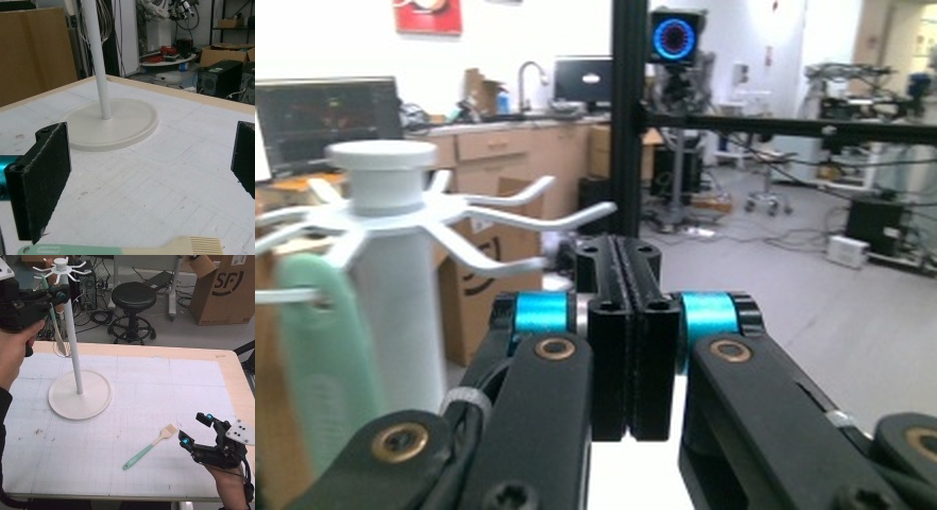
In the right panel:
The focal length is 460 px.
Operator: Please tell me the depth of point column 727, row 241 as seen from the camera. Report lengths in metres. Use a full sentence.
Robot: Relative to the camera, point column 727, row 241 sits at a depth of 3.27 meters.
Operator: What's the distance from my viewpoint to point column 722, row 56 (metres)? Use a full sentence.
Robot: In camera coordinates, point column 722, row 56 has a depth of 5.13 meters.
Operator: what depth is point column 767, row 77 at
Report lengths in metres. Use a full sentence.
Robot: From where the picture was taken, point column 767, row 77 is about 5.22 meters away.
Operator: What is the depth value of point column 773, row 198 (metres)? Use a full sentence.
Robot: The estimated depth of point column 773, row 198 from the camera is 4.06 meters.
